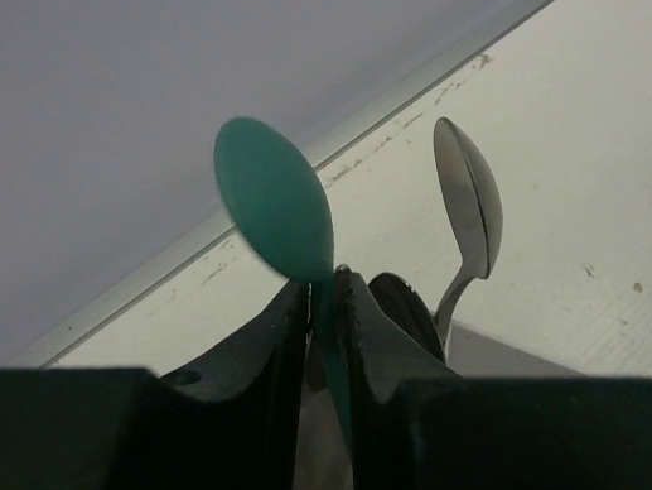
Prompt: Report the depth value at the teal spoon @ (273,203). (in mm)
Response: 112

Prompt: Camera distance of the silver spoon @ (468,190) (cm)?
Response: 13.7

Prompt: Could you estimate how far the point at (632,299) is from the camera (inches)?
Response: 10.7

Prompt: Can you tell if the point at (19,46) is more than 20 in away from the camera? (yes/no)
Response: no

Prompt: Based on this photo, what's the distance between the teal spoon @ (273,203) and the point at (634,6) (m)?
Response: 0.430

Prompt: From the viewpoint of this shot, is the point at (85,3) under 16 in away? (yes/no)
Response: yes

